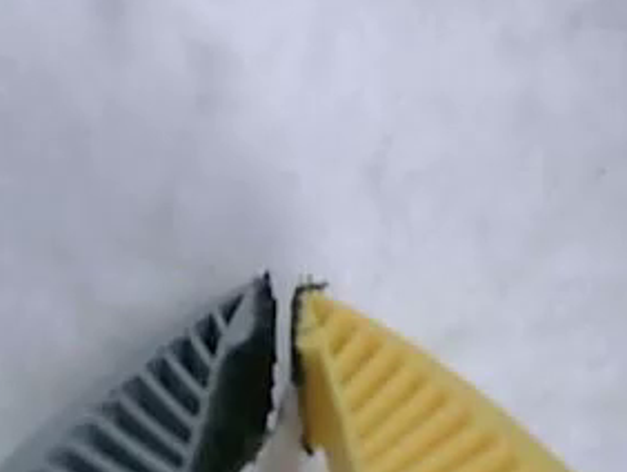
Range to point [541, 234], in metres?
About 0.133 m.
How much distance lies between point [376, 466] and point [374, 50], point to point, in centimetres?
About 5.5 cm.
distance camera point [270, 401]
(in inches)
About 5.0 in.
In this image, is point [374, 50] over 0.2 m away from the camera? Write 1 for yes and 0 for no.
0
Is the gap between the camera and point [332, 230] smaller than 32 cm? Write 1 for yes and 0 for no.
1
